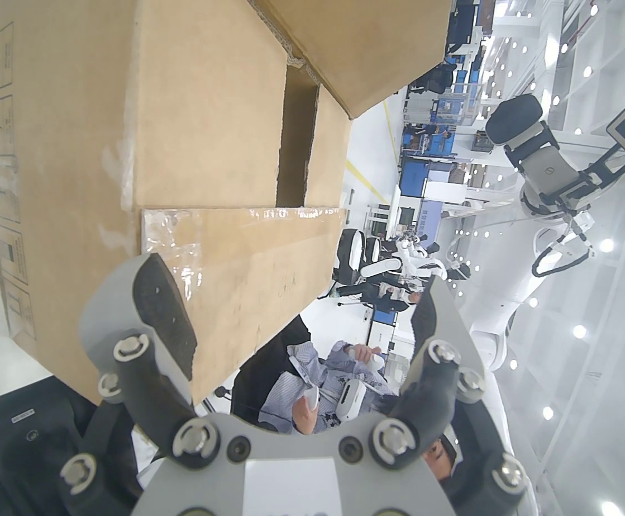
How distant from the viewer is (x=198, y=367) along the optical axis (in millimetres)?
152

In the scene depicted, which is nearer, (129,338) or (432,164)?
(129,338)

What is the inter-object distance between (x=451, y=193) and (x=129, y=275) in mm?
8653

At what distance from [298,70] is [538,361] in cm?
768.0

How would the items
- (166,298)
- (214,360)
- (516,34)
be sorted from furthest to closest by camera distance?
(516,34)
(214,360)
(166,298)

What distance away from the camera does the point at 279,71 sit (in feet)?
0.60

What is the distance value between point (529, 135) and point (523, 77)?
8.24m

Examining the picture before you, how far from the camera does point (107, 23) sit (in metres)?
0.09

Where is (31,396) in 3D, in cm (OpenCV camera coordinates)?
(-55.0, 27.1, 45.6)

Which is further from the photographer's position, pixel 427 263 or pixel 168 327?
pixel 427 263

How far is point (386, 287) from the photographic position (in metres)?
4.03

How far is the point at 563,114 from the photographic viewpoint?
18.029ft

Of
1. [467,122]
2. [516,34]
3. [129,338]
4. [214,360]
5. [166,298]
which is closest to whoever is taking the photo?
[129,338]

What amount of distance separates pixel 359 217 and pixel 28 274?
15.736 feet

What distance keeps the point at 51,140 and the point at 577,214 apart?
47.5 centimetres

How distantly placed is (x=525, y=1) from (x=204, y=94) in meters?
8.32

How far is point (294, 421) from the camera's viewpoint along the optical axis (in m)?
0.89

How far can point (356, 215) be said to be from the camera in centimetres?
450.4

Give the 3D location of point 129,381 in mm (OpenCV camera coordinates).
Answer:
(-49, 33, 67)

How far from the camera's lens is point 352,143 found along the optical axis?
3.52 m

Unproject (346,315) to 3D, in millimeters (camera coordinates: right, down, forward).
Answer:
(671, 1154, 5385)

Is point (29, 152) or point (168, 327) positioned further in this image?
point (29, 152)

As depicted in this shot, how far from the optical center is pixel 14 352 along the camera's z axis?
0.18m
